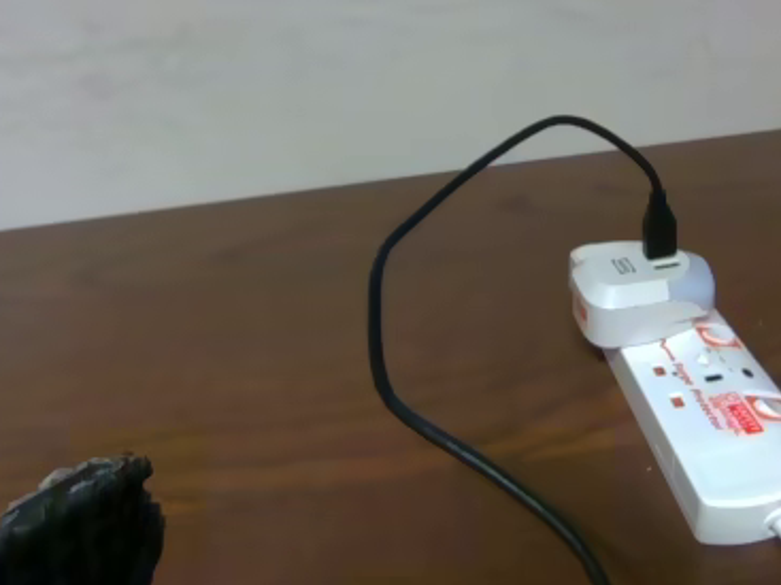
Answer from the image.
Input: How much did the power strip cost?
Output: Can't tell from the photo.
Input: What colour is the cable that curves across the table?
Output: The cable is black.
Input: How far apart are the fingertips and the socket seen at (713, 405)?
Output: 9.3 inches
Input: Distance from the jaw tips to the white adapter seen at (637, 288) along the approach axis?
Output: 9.0 inches
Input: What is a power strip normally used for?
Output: It is used to supply electricity to several devices from one wall outlet.
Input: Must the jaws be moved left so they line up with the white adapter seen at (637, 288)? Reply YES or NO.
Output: NO
